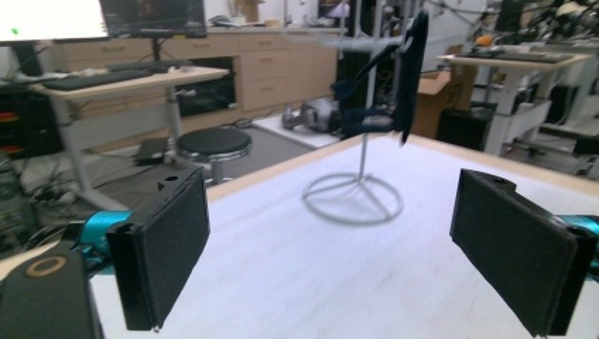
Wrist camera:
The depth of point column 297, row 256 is 32.4 centimeters.
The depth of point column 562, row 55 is 165.2 centimeters.
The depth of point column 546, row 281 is 6.4 centimeters.
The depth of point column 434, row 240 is 34.9 centimeters.
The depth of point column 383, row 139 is 65.9 centimeters.
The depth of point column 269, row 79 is 302.5 centimeters.
